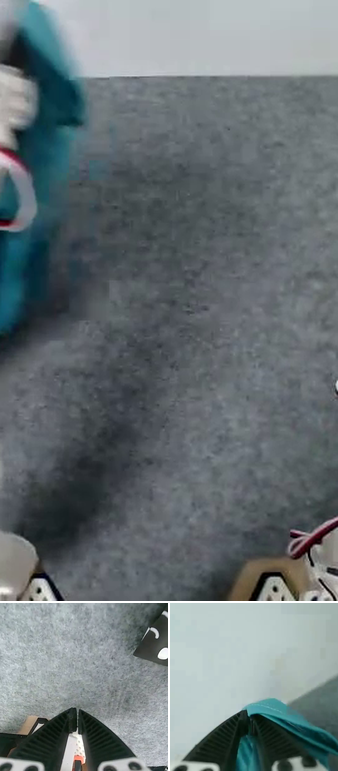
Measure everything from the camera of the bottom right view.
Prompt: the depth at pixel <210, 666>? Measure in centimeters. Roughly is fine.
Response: The depth is 46 centimeters.

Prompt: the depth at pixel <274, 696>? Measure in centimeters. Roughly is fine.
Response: The depth is 55 centimeters.

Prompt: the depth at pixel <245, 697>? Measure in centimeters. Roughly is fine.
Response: The depth is 52 centimeters.

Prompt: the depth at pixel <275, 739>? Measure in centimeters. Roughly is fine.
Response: The depth is 10 centimeters.

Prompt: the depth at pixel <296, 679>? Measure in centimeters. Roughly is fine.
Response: The depth is 54 centimeters.

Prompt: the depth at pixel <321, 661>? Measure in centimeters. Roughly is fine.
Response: The depth is 53 centimeters.

